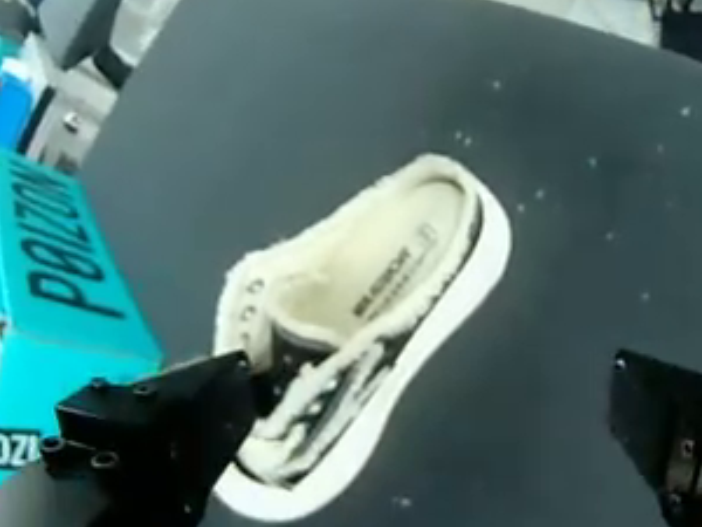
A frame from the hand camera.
[request] From this vantage point, how far off is point (448, 125)?
[reply] 12.4 in.
[request] What's the depth to point (146, 132)?
[reply] 22.2 in.
[request] I want the one farther from the camera, point (57, 97) or point (101, 200).
[reply] Point (57, 97).
[request] Is the gap between the camera and point (583, 195) smaller than 7 in?
[reply] No.
